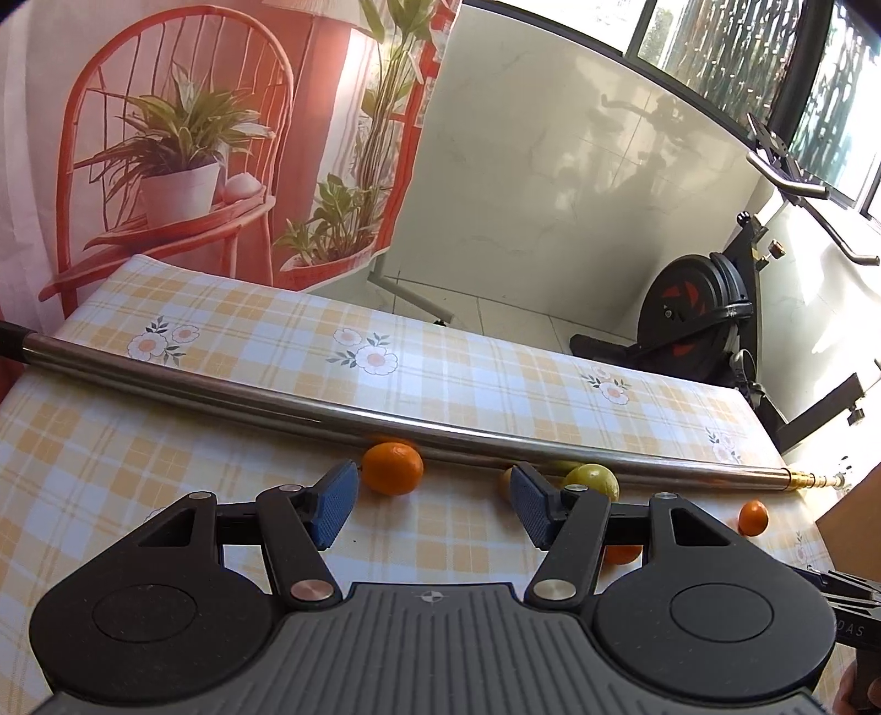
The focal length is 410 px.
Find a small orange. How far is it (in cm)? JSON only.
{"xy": [392, 467], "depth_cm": 25.6}
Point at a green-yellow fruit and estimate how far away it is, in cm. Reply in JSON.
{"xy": [598, 477], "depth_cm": 27.3}
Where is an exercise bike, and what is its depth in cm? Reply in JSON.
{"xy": [699, 329], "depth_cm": 104.8}
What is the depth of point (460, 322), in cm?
134.7
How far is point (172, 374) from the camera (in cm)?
25.7
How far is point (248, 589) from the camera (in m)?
0.057
